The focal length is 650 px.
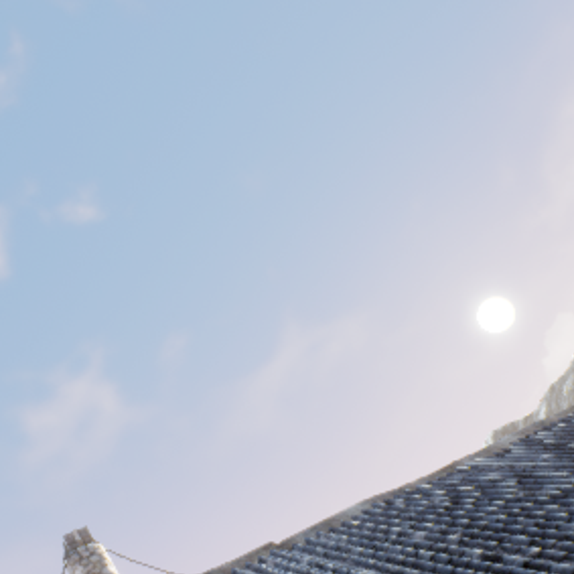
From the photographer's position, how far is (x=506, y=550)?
568 centimetres

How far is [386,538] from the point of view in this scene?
6.89 meters

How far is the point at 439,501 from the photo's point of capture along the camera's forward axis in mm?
7732

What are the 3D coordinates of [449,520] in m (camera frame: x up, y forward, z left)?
(-2.60, 6.85, -1.77)

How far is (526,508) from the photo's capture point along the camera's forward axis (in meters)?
6.63

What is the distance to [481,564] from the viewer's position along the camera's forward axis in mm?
5456

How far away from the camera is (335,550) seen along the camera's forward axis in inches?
278

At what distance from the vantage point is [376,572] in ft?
19.9

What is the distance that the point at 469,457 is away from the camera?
30.7 feet

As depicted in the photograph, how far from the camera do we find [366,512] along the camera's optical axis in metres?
8.12
